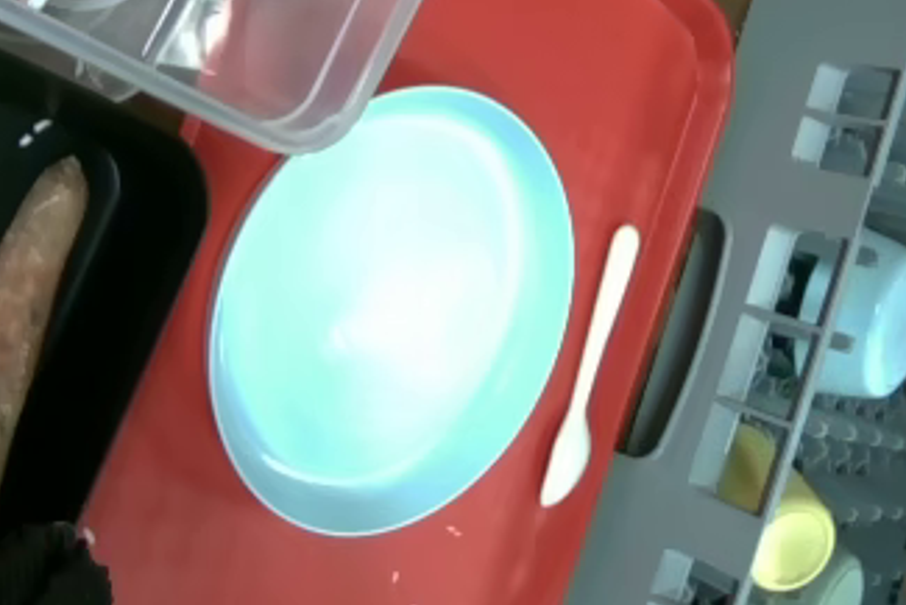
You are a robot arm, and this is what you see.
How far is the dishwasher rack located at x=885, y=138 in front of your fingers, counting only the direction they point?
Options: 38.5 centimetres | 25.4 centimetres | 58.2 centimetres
38.5 centimetres
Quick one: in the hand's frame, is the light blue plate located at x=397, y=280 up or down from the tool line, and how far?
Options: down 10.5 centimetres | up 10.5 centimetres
down 10.5 centimetres
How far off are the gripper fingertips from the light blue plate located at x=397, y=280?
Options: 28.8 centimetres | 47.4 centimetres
28.8 centimetres
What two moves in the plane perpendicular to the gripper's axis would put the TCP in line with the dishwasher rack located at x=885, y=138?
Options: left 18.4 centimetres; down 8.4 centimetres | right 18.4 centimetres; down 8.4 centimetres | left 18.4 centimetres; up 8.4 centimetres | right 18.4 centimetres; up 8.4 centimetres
right 18.4 centimetres; down 8.4 centimetres
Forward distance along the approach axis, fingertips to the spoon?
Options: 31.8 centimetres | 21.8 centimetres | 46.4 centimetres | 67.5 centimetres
31.8 centimetres
